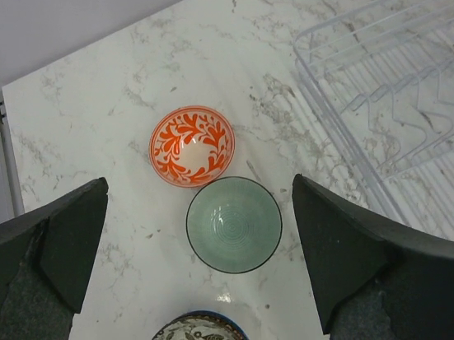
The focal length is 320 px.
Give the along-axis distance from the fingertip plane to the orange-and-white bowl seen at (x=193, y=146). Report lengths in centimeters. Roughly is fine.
22cm
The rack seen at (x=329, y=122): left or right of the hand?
Right
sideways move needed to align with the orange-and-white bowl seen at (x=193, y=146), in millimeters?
Left by 12mm
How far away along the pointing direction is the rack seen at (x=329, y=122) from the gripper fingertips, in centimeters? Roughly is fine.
24cm
